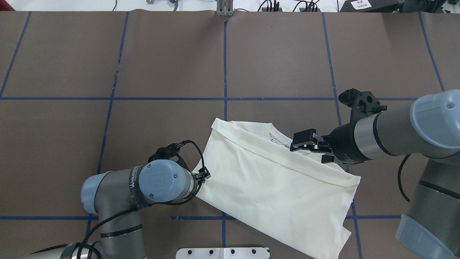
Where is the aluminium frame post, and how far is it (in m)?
(224, 8), 0.989 m
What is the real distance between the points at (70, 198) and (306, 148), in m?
0.710
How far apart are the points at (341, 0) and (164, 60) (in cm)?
89.5
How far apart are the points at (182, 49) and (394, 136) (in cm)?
81.0
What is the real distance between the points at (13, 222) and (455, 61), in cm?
161.7
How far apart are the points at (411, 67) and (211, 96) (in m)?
0.766
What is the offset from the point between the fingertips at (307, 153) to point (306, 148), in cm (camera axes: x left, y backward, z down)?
2.1, 6.4, -1.7
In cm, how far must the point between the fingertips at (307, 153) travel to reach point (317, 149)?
8.3
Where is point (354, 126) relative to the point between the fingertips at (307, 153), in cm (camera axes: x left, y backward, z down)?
-3.4, 16.5, -6.3
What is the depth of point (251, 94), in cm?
90.2
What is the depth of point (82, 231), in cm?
74.0
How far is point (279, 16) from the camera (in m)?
1.034
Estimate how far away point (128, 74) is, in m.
0.934
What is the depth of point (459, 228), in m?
0.363
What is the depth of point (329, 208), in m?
0.747
